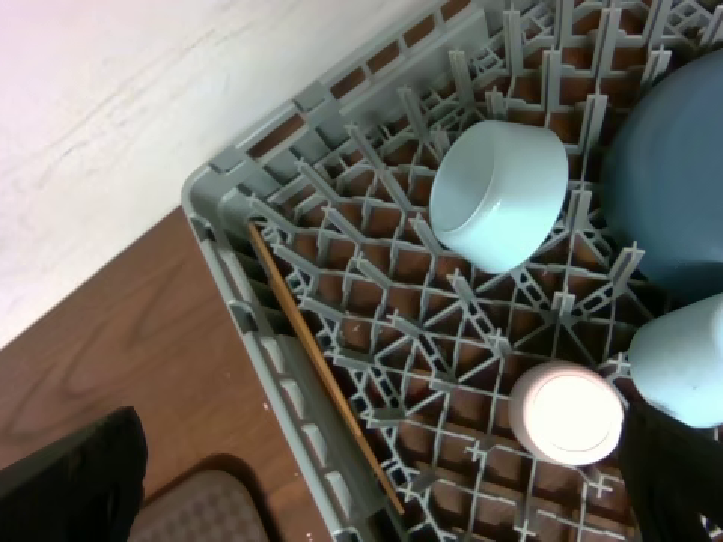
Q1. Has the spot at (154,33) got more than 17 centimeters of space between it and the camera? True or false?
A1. True.

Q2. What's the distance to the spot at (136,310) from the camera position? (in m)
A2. Close to 0.56 meters.

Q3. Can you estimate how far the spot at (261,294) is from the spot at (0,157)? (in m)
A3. Around 0.25 meters, point to point.

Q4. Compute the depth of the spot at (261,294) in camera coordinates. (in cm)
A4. That's 46 centimeters.

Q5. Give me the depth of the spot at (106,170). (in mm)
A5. Close to 488 millimeters.

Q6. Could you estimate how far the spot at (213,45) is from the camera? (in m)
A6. Around 0.44 meters.

